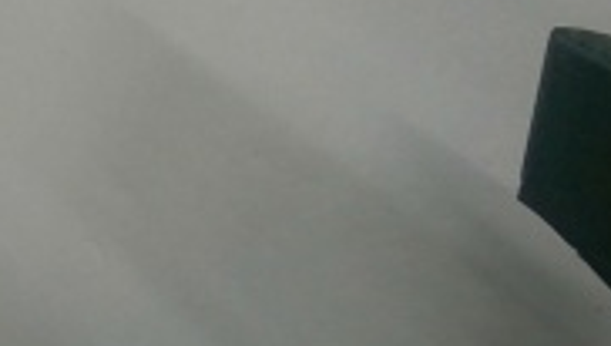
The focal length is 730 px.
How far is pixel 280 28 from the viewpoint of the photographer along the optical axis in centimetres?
13.8

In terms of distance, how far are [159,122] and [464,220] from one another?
55 millimetres

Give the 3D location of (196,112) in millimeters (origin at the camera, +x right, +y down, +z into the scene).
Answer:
(-20, -11, 133)

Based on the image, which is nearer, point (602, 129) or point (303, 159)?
point (602, 129)

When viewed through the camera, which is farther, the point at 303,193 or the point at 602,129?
the point at 303,193

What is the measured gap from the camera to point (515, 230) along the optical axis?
0.122m

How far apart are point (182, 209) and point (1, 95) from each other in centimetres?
4.6

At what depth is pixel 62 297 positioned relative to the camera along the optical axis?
12.4cm

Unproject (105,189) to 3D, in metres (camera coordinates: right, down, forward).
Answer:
(-0.036, 0.003, 0.130)

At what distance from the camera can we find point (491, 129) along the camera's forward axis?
12.8 centimetres

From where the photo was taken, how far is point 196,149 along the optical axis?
0.131 meters

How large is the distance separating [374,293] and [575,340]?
0.028m

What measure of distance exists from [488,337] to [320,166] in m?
0.036

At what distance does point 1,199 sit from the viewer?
0.429 feet

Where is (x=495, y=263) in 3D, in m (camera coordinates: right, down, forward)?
(0.028, 0.013, 0.121)

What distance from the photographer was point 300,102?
13.2cm

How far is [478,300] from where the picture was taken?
0.119 m

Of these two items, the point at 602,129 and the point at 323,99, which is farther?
the point at 323,99

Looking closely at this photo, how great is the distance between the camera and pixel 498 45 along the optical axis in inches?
5.25

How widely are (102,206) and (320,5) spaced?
0.055 meters
